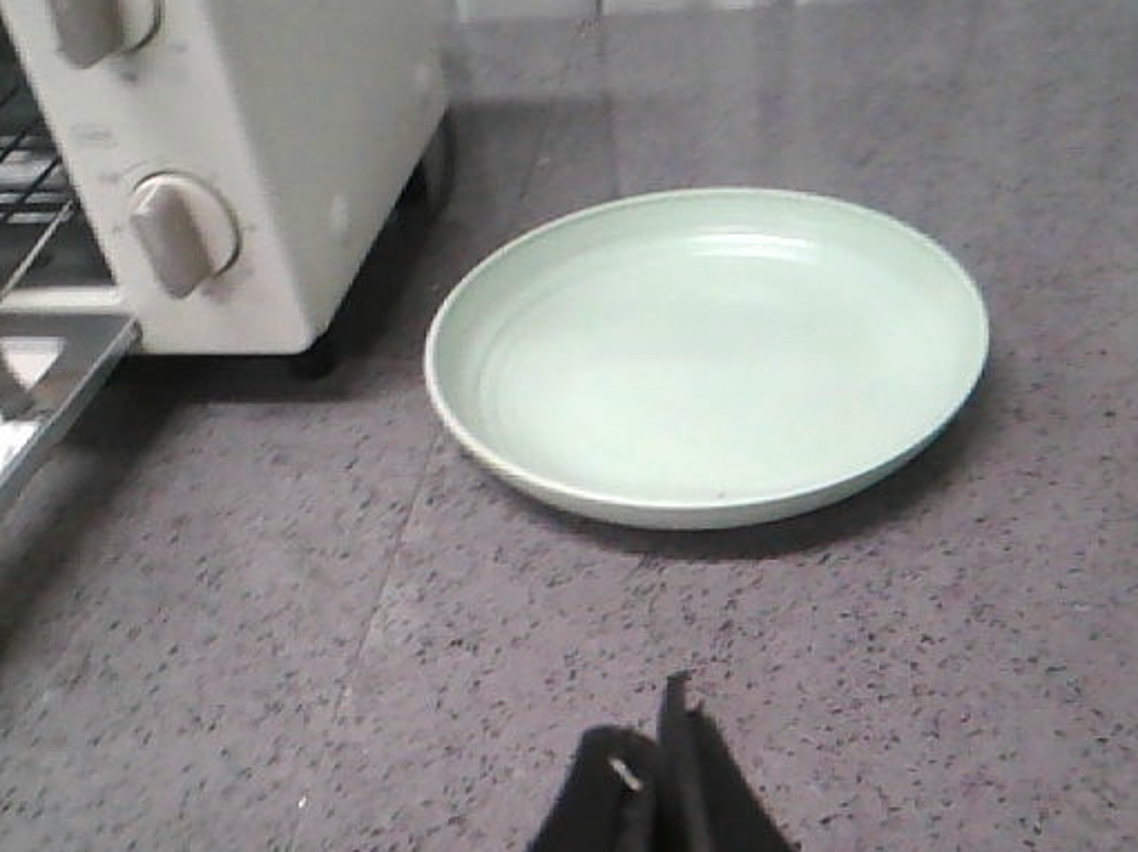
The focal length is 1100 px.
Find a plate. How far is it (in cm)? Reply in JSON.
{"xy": [724, 355], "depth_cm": 41.7}
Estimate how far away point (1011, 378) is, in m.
0.40
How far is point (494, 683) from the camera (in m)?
0.31
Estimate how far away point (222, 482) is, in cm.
39.1
